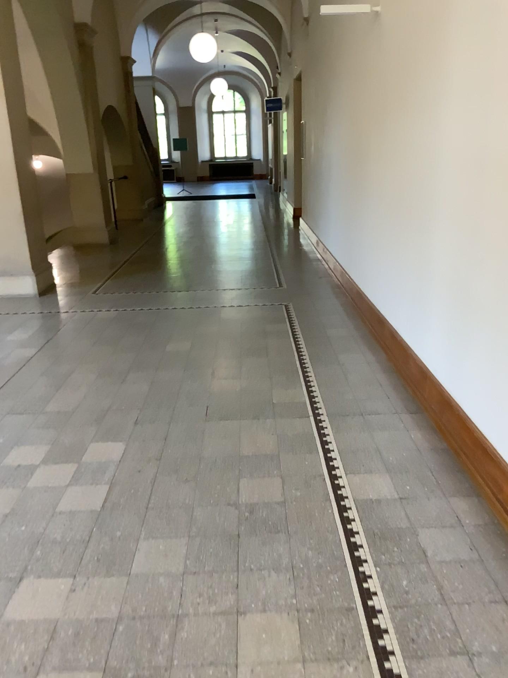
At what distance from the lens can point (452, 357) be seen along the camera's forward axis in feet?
9.53

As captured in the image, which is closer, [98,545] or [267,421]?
[98,545]

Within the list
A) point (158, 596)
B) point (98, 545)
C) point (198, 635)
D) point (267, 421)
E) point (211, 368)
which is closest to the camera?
point (198, 635)

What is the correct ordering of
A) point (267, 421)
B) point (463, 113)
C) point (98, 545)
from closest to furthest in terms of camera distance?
1. point (98, 545)
2. point (463, 113)
3. point (267, 421)

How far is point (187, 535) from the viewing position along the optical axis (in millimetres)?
2268

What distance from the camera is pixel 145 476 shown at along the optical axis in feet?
8.82

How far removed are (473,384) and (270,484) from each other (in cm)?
106

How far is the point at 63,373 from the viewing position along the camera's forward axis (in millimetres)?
3975

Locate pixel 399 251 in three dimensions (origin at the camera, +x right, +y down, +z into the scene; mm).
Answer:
(985, -537, 3795)

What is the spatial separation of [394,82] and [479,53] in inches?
55.0

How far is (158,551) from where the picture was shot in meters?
2.19

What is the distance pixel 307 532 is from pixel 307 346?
2.19 metres

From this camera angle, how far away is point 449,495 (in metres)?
2.46

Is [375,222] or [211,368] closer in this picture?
[211,368]

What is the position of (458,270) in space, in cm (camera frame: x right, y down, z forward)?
(101, -30, 277)

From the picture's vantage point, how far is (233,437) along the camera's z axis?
3.03 m

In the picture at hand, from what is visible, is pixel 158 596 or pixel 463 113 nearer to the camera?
pixel 158 596

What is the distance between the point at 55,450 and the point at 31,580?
3.12 feet

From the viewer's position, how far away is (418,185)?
10.9 feet

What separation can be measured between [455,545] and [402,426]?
3.23ft

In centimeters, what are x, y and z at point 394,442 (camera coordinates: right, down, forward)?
(73, 57, 292)

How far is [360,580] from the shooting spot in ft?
6.59

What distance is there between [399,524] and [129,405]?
1.81 meters
